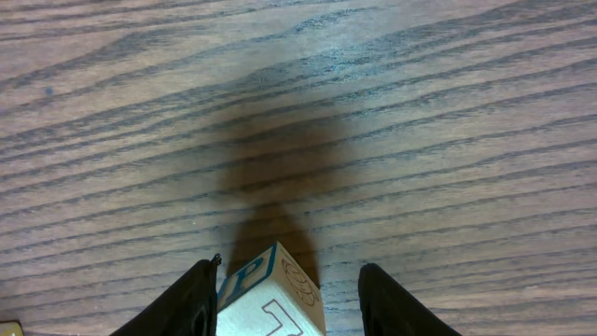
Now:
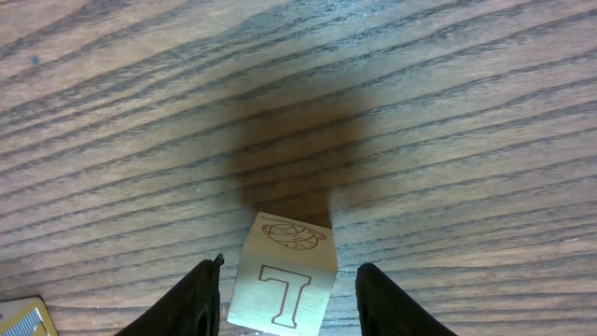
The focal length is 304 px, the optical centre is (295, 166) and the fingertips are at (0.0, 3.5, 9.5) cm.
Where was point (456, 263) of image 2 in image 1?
[430, 304]
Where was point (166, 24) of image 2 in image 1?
[179, 70]
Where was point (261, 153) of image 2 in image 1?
[258, 192]
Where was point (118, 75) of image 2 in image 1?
[128, 111]
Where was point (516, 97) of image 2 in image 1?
[486, 158]
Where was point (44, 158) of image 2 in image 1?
[44, 183]
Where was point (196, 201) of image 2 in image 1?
[191, 233]
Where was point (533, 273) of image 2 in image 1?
[498, 317]
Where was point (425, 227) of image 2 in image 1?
[404, 269]
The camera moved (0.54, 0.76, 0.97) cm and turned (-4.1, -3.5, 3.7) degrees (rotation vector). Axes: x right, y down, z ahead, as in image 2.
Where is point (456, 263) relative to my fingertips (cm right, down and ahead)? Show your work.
In image 1: (430, 304)
Lens distortion: small
With the camera's turn undone = (430, 304) rotated by (4.1, 3.5, -3.7) degrees = (457, 273)
Disparity in y = 273 - 263 = 10 px
Pixels from centre = 273 - 166 = 107 px
Depth = (focal length × move down - pixels from centre × move ahead) / disparity = (304 × 0.76 - 107 × 0.97) / 10 = (231.04 - 103.79) / 10 = 127.25 / 10 = 12.7 cm
Right of the camera = (x - centre x) × depth / focal length = (456 - 295) × 12.7 / 304 = 6.7 cm
Down from the camera = (y - centre y) × depth / focal length = (263 - 166) × 12.7 / 304 = 4.1 cm
Offset = (right, down, depth) - fingertips = (6.7, 4.1, 12.7) - (0.0, 3.5, 9.5) = (6.7, 0.6, 3.2) cm
Between the fingers? no
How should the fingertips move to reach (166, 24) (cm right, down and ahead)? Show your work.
In image 1: (179, 70)
Lens distortion: small
With the camera's turn undone = (179, 70) rotated by (4.1, 3.5, -3.7) degrees = (191, 55)
Disparity in y = 55 - 24 = 31 px
Pixels from centre = 55 - 166 = -111 px
Depth = (focal length × move down - pixels from centre × move ahead) / disparity = (304 × 0.76 - (-111) × 0.97) / 31 = (231.04 - (-107.67)) / 31 = 338.71 / 31 = 10.9 cm
Right of the camera = (x - centre x) × depth / focal length = (166 - 295) × 10.9 / 304 = -4.6 cm
Down from the camera = (y - centre y) × depth / focal length = (24 - 166) × 10.9 / 304 = -5.1 cm
Offset = (right, down, depth) - fingertips = (-4.6, -5.1, 10.9) - (0.0, 3.5, 9.5) = (-4.6, -8.6, 1.4) cm
Between the fingers? no
